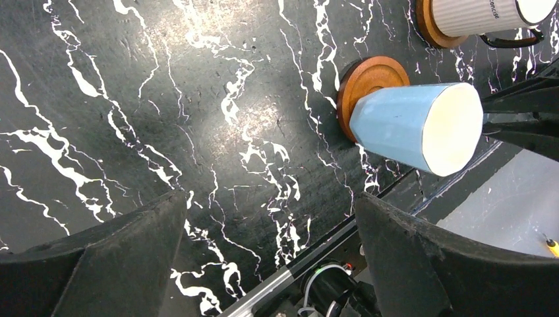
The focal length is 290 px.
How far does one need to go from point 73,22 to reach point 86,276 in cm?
23.4

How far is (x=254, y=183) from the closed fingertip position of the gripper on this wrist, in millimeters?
172

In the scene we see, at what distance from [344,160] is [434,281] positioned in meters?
0.294

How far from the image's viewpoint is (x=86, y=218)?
257 millimetres

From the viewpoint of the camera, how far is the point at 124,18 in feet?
0.773

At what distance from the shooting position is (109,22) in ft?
0.761

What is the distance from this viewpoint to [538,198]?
0.605 metres

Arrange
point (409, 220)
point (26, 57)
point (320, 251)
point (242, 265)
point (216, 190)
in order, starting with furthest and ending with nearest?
1. point (320, 251)
2. point (242, 265)
3. point (216, 190)
4. point (26, 57)
5. point (409, 220)

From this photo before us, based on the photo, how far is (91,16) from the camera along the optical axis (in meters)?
0.226

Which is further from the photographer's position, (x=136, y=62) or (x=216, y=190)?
(x=216, y=190)

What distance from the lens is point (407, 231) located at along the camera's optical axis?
9.2cm

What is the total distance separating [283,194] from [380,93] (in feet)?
0.515

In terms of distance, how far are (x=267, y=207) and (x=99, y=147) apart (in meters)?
0.181

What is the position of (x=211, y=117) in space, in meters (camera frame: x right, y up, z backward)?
(-0.062, 0.043, -0.284)

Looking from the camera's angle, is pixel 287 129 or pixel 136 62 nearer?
pixel 136 62

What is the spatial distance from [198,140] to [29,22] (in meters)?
0.155

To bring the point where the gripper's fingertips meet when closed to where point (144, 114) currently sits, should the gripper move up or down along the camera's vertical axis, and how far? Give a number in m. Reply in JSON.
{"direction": "up", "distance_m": 0.060}

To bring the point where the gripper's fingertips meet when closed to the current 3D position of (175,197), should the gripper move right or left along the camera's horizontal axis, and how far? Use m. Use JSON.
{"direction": "left", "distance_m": 0.045}

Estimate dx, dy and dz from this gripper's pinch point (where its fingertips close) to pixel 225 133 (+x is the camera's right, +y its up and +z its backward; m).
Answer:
(-0.048, 0.046, -0.144)

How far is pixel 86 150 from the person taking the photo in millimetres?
246

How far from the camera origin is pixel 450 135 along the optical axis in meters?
0.252

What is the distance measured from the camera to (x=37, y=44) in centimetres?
21.6

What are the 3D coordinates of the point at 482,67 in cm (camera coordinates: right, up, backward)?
(32.2, 14.5, -43.6)

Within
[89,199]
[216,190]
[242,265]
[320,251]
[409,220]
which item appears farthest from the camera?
[320,251]

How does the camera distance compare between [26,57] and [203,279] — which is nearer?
[26,57]

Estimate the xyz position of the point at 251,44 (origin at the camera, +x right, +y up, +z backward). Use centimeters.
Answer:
(-2.3, 11.6, -28.4)

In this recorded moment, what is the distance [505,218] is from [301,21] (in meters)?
0.578
